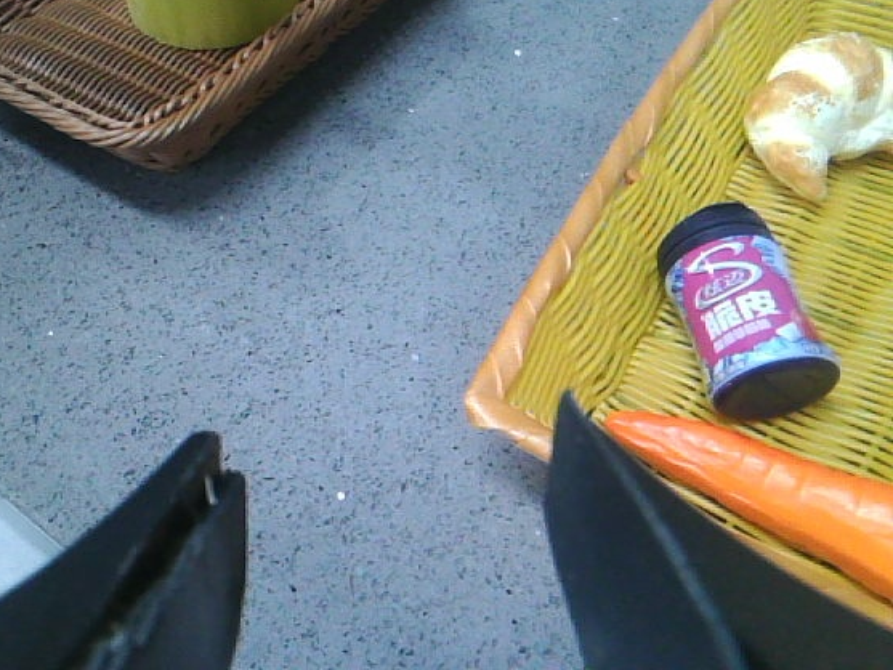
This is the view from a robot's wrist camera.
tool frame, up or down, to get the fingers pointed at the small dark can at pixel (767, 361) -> Down.
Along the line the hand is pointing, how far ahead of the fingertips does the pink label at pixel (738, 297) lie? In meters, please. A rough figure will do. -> ~0.19 m.
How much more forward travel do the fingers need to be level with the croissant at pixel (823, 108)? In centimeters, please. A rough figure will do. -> ~28 cm.
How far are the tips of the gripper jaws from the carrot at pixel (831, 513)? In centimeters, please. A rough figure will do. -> ~22 cm.
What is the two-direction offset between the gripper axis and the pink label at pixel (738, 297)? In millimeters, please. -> 137 mm to the right, 49 mm down.
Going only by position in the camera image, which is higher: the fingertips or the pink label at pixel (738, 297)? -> The pink label at pixel (738, 297).
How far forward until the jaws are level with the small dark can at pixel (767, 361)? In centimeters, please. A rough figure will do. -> ~16 cm.
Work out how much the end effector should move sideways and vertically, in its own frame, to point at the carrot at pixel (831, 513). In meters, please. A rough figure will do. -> 0.15 m to the right, 0.10 m down.
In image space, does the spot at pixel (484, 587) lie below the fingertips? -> Yes.
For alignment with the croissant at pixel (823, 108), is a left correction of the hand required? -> No.
